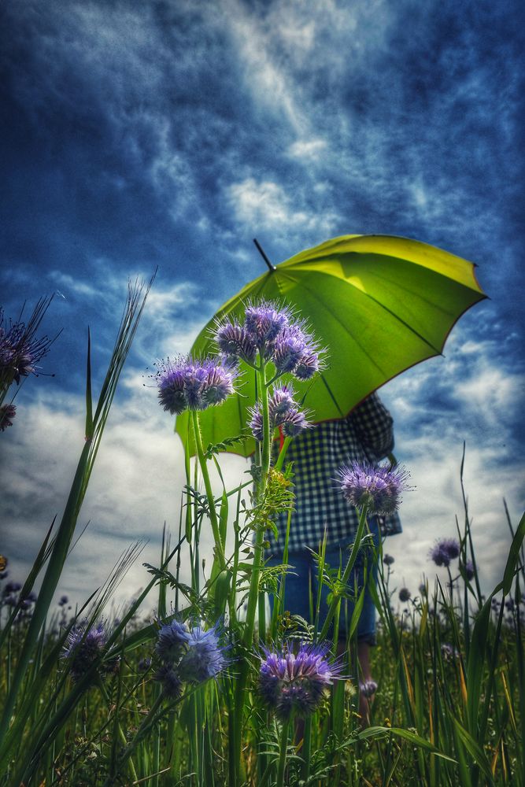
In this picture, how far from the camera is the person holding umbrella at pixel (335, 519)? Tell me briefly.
Maybe 2.50 m.

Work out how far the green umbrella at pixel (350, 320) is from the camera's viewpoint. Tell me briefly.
Around 2.43 m.

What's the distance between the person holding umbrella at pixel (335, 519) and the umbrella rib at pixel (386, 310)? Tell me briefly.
About 0.76 m.

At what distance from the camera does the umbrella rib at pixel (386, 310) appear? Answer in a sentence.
It's roughly 2.47 m from the lens.

